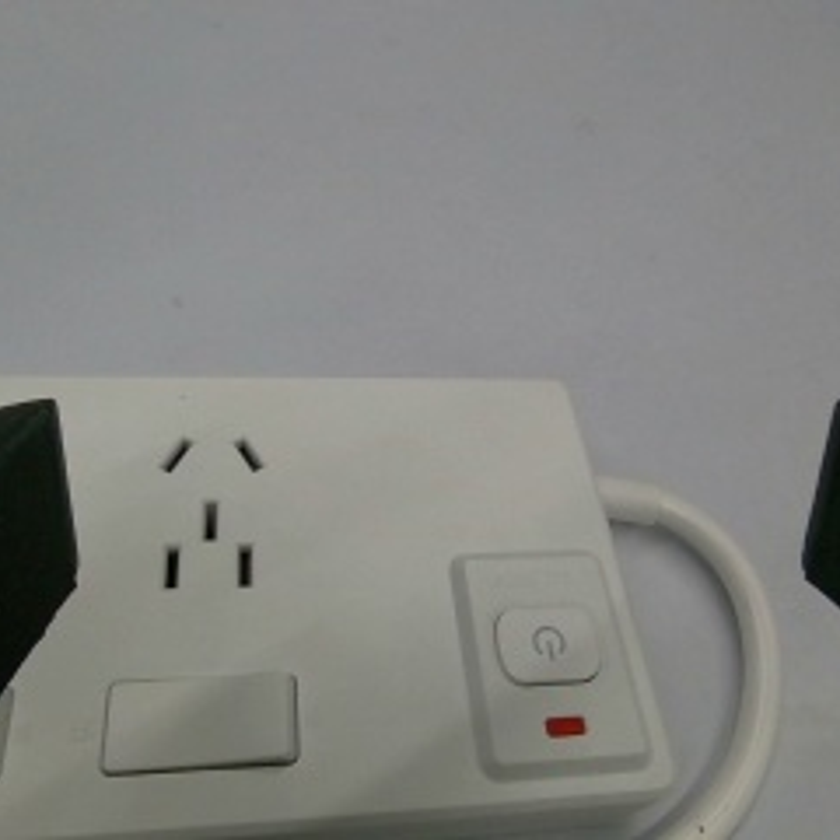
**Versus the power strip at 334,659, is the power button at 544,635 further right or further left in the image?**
right

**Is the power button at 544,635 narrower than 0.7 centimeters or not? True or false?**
False

